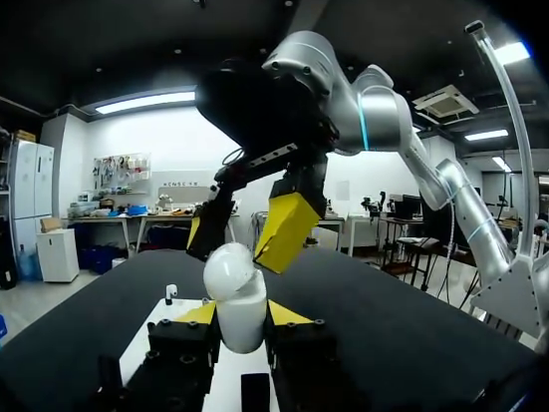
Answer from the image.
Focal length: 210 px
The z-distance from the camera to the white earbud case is 9.5 cm.
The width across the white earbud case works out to 2.7 cm.
